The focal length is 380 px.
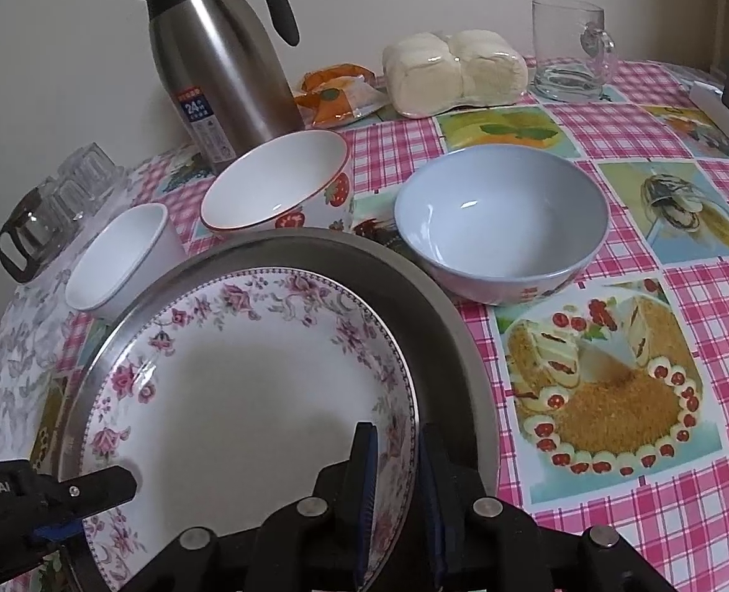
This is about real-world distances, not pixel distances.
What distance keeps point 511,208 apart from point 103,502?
0.278 metres

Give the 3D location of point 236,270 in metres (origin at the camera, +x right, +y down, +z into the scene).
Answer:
(-0.069, -0.014, 0.198)

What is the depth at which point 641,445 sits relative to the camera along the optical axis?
0.452 feet

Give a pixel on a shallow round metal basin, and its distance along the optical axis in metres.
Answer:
(449,344), 0.136 metres

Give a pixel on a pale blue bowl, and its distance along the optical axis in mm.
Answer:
(501, 223), 224 mm

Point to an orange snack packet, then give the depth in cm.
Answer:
(336,95), 37.3 cm

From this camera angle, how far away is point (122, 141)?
54.5 cm

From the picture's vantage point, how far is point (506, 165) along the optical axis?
0.220 metres

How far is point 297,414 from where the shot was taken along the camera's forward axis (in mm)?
159

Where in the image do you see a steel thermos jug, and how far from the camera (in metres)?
[215,58], 0.304 metres

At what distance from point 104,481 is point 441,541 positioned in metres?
0.160

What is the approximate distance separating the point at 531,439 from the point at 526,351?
0.048 m

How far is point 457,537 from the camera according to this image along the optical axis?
0.064 m

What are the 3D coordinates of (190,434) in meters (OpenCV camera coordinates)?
(-0.090, 0.068, 0.171)

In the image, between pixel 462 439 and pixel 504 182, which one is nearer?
pixel 462 439

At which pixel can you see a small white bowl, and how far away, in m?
[119, 263], 0.309 m

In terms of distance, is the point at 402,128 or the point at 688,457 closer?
the point at 688,457

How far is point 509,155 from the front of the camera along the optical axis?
217 mm

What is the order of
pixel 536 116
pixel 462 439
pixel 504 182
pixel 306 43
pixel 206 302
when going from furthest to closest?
pixel 306 43 → pixel 536 116 → pixel 504 182 → pixel 206 302 → pixel 462 439

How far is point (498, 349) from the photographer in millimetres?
193

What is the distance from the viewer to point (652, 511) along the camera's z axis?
0.383 ft

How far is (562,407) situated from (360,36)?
0.532 metres

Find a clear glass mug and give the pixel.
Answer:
(570,48)
